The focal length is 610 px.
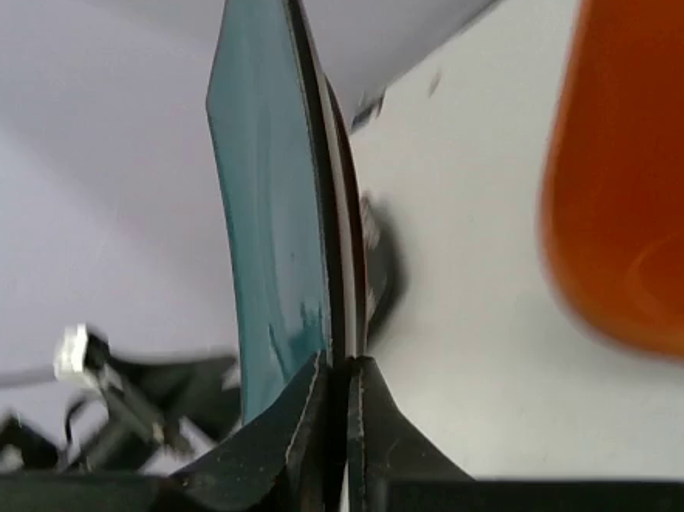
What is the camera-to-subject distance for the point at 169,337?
35.46 inches

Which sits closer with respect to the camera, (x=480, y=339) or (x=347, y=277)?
(x=347, y=277)

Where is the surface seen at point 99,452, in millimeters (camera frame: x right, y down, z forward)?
(-198, 161, 492)

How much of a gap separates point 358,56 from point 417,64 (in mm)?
153

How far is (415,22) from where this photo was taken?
34.00 inches

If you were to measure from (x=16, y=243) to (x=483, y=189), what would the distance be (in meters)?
0.627

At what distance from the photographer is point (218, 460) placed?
3.21 inches

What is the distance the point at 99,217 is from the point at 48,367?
0.722ft

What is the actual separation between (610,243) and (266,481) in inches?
8.94

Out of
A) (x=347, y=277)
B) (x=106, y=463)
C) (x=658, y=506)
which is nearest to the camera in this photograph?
(x=658, y=506)

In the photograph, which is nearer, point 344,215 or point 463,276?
point 344,215

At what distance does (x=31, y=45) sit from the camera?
863 millimetres

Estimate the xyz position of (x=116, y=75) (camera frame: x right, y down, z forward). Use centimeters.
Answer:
(-32.4, -26.0, 90.4)

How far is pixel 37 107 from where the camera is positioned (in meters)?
0.860

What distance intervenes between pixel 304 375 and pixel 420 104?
0.719 meters

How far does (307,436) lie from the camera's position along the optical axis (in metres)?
0.091

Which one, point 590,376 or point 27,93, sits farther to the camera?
point 27,93

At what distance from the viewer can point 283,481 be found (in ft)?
0.237

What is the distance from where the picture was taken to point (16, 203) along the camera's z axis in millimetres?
840

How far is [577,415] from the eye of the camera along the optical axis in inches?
16.50

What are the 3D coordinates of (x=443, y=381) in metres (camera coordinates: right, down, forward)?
(0.099, 0.123, 0.582)

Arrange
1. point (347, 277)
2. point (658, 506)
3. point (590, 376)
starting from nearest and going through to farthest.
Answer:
point (658, 506), point (347, 277), point (590, 376)

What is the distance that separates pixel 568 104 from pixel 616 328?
0.106m
